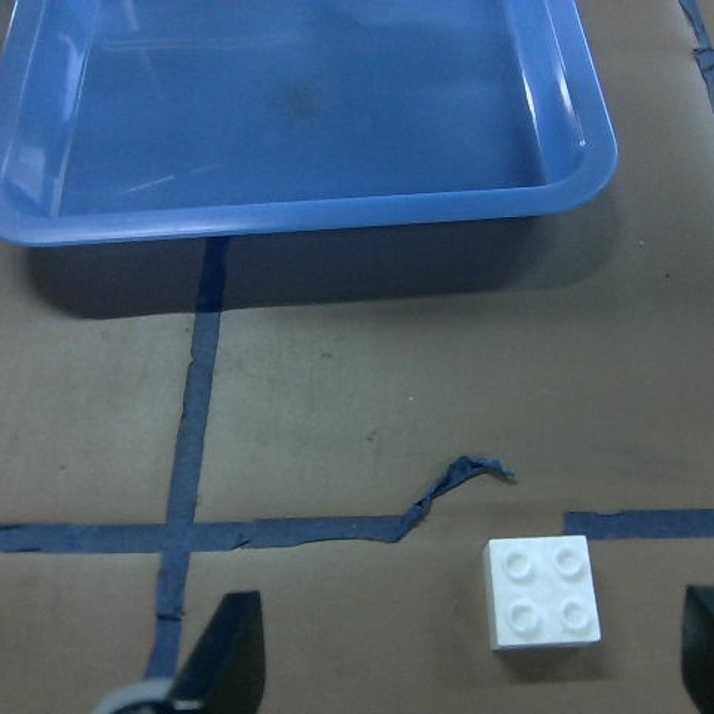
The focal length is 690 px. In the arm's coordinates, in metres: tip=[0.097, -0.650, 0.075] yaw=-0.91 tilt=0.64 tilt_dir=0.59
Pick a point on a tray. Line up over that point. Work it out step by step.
Tray: pixel (145, 119)
Going straight down, the gripper lands at: (446, 652)
Gap right in the image: about -0.136 m
Gap up in the image: about 0.237 m
Image right, in the arm's axes = (cos(yaw), sin(yaw)) = (cos(-0.91), sin(-0.91)) = (0.614, -0.790)
Image up, in the arm's axes = (-sin(yaw), cos(yaw)) = (0.790, 0.614)
Move = gap right * image right + gap up * image up = -0.136 * (0.614, -0.790) + 0.237 * (0.790, 0.614) = (0.104, 0.253) m
New position = tip + move = (0.097, -0.650) + (0.104, 0.253) = (0.201, -0.397) m
Distance to move = sqrt(0.104^2 + 0.253^2) = 0.274 m
Lined up before moving (within 0.02 m)? 0.274 >= 0.02, so no
